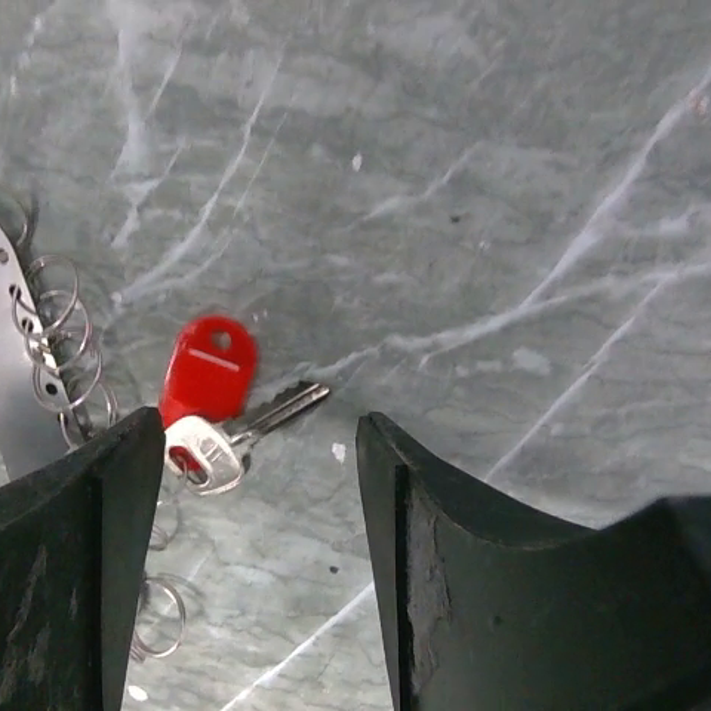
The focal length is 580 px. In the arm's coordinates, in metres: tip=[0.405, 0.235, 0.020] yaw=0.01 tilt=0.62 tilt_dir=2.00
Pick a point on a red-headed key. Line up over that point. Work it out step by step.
Red-headed key: at (209, 369)
Where the gripper would land: (279, 404)
Error right in the image ≈ -0.019 m
Error up in the image ≈ 0.008 m
Image right, in the arm's axes = (cos(yaw), sin(yaw)) = (cos(0.01), sin(0.01)) = (1.000, 0.010)
Image up, in the arm's axes = (-sin(yaw), cos(yaw)) = (-0.010, 1.000)
Move = error right × image right + error up × image up = -0.019 × (1.000, 0.010) + 0.008 × (-0.010, 1.000) = (-0.019, 0.008) m
Target = tip + move = (0.405, 0.235) + (-0.019, 0.008) = (0.386, 0.243) m
Length of the move = √((-0.019)² + 0.008²) = 0.021 m
Already lined up (within 0.02 m)? 0.021 ≥ 0.02, so no
